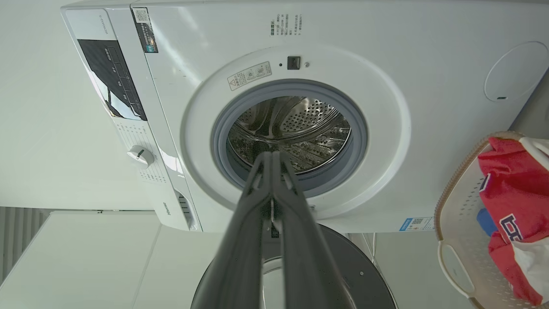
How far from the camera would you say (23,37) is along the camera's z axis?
814 mm

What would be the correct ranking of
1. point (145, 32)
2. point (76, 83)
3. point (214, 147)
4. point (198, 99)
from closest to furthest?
1. point (145, 32)
2. point (198, 99)
3. point (214, 147)
4. point (76, 83)

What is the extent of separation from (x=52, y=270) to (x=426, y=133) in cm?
179.7

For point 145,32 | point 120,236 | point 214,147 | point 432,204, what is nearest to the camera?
point 145,32

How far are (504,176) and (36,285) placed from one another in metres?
1.89

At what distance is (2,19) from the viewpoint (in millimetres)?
769

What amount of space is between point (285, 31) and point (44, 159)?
1515 millimetres

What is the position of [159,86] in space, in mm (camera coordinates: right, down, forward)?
(-207, -121, 420)

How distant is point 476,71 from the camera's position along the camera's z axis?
0.41 meters

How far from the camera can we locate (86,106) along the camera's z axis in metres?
1.01

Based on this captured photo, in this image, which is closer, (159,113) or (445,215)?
(159,113)

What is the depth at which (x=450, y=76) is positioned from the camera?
1.365ft

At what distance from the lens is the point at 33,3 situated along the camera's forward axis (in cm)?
74.5

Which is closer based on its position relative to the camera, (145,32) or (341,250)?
(145,32)

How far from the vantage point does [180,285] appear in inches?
45.34

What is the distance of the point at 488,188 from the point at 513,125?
0.20 metres

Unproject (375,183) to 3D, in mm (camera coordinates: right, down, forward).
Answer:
(253, 73, 612)

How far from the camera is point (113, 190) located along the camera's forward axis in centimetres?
137.2

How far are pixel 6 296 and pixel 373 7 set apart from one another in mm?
1933

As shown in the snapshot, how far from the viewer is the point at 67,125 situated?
3.509 ft

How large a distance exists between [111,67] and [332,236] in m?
0.61

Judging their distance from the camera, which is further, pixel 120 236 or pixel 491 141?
pixel 120 236

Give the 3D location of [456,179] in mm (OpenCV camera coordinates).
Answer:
(375, 51, 500)
